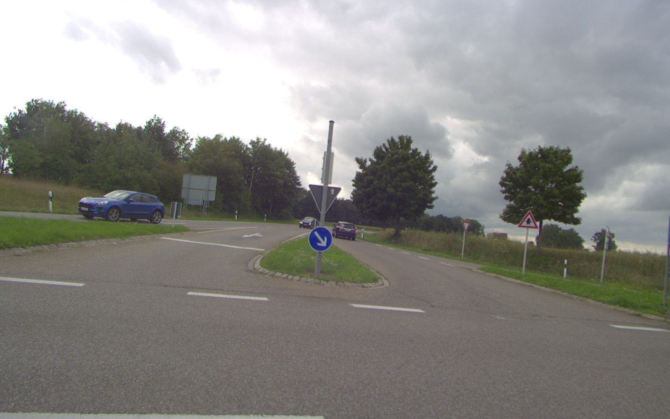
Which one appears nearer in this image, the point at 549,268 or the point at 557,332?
the point at 557,332

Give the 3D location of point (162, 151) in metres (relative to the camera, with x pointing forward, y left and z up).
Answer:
(47.59, 20.73, 6.66)

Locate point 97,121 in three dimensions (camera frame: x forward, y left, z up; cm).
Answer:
(4900, 2934, 1042)

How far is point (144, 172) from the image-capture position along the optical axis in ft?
114

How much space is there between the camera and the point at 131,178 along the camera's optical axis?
33.6m

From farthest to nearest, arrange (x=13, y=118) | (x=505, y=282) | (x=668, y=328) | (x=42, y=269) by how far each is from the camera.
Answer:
(x=13, y=118), (x=505, y=282), (x=668, y=328), (x=42, y=269)

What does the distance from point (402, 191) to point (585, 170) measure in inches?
627

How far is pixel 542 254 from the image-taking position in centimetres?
2971

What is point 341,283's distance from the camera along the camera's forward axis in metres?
9.36

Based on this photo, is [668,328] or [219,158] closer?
[668,328]

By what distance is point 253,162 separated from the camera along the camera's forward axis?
207 ft

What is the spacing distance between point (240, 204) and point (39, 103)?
2504 centimetres

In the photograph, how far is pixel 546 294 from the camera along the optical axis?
42.2 ft

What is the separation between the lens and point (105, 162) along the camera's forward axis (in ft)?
113

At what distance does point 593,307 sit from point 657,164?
13.8 feet

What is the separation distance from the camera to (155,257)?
397 inches

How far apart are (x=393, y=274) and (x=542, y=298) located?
4.32 metres

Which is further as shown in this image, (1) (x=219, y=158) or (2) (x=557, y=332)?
(1) (x=219, y=158)

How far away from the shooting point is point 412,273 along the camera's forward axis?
44.9 feet

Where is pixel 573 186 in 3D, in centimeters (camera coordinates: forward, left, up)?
(2715, -1600, 148)

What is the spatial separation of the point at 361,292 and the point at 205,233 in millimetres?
13721

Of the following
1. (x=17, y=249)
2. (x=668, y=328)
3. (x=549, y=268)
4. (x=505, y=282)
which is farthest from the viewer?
(x=549, y=268)

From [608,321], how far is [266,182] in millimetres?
55619
